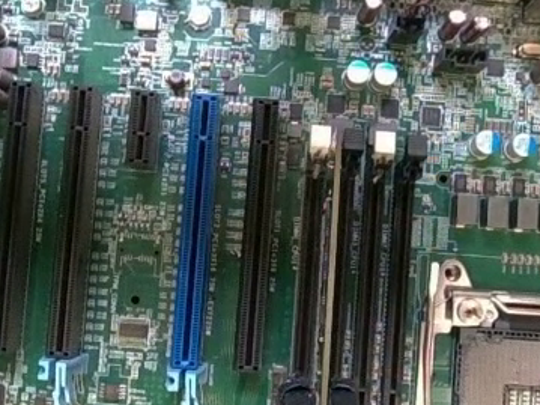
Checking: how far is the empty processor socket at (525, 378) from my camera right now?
19.7 centimeters.
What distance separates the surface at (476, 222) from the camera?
20.0 centimeters.
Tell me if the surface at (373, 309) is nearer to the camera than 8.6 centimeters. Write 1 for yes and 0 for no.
0
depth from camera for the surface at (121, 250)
20.1 centimeters.
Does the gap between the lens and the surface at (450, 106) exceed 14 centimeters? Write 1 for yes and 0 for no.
1
